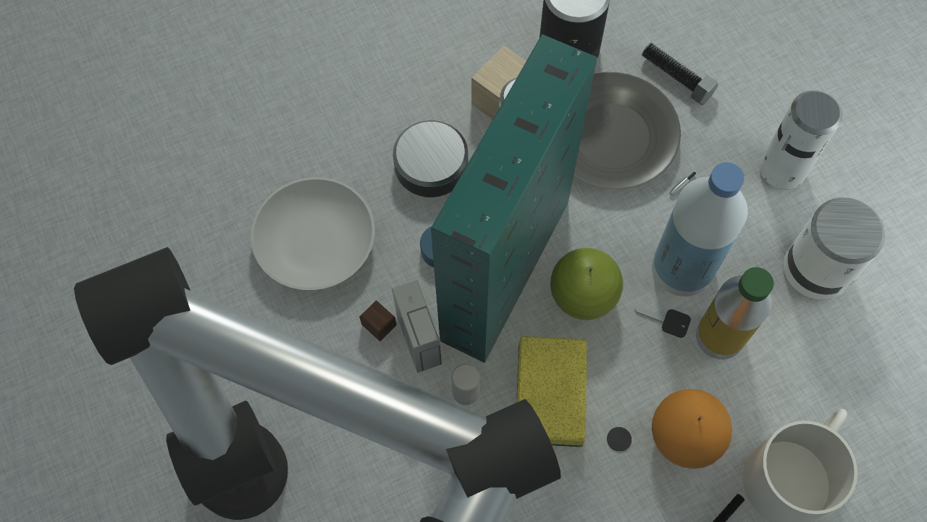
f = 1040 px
Comparing how far the spot at <554, 210> and the box at <510, 197> are from the camera, the farther is the spot at <554, 210>.
In camera coordinates, the block at <378, 320> has a depth of 1101mm.
Between the can at <833, 248> and the spot at <554, 210>, the distance is 283mm.
